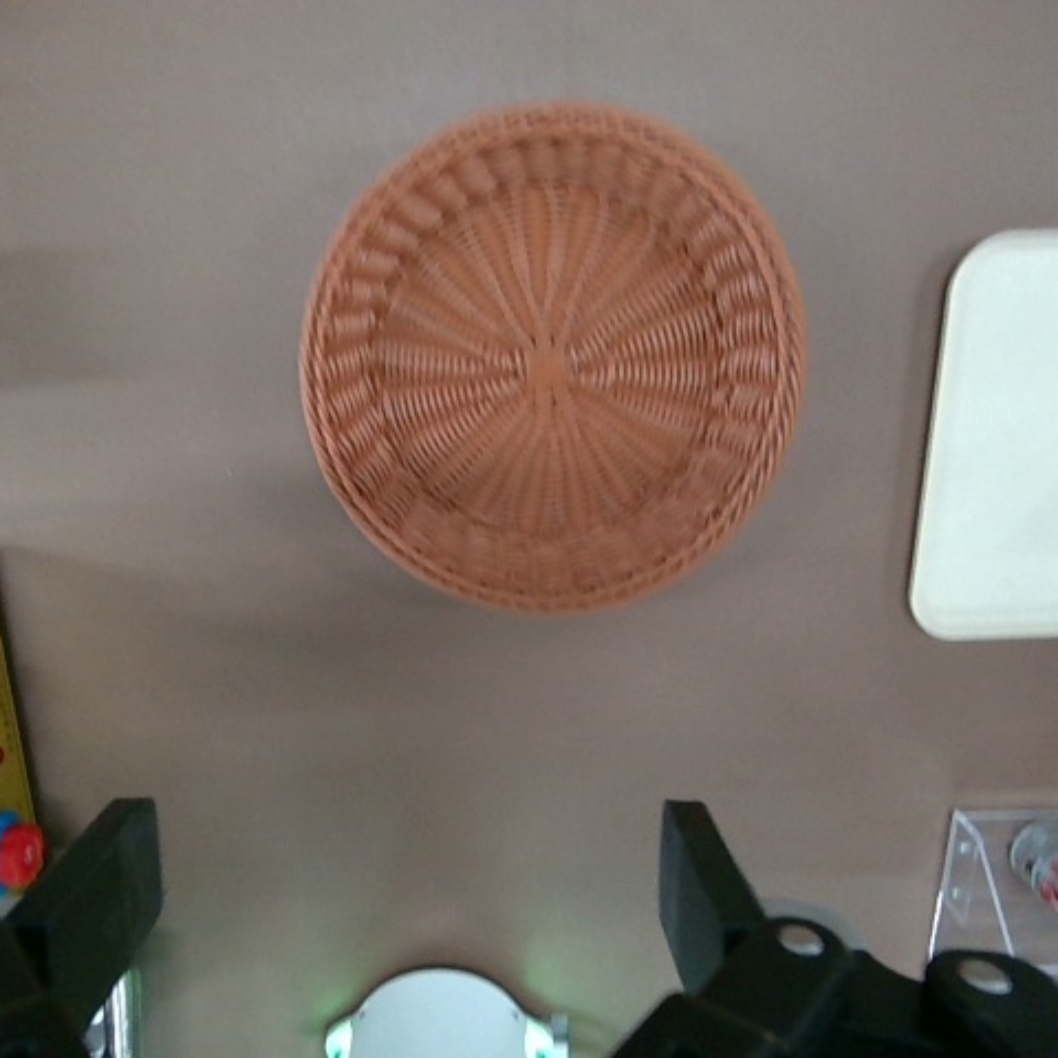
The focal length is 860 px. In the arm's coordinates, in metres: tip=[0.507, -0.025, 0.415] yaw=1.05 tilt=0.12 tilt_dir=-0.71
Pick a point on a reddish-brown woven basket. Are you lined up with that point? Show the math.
Reddish-brown woven basket: pixel (554, 353)
Where the gripper would land: (470, 446)
Offset right in the picture ≈ 0.054 m
Offset up in the picture ≈ 0.059 m
Picture right, in the arm's axes = (cos(yaw), sin(yaw)) = (cos(1.05), sin(1.05)) = (0.498, 0.867)
Picture up, in the arm's axes = (-sin(yaw), cos(yaw)) = (-0.867, 0.498)
Move = offset right × picture right + offset up × picture up = 0.054 × (0.498, 0.867) + 0.059 × (-0.867, 0.498) = (-0.024, 0.076) m
Target = tip + move = (0.507, -0.025) + (-0.024, 0.076) = (0.483, 0.051) m
Distance to move = √((-0.024)² + 0.076²) = 0.080 m
Lined up (within 0.02 m)? 0.080 ≥ 0.02, so no
